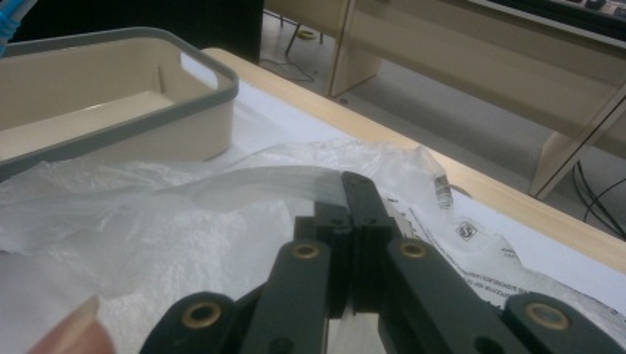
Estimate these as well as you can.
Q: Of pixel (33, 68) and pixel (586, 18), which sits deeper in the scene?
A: pixel (586, 18)
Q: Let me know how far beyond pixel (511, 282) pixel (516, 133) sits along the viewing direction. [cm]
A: ~174 centimeters
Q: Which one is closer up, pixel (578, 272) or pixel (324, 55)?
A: pixel (578, 272)
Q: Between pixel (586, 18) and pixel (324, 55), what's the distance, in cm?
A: ~161 centimeters
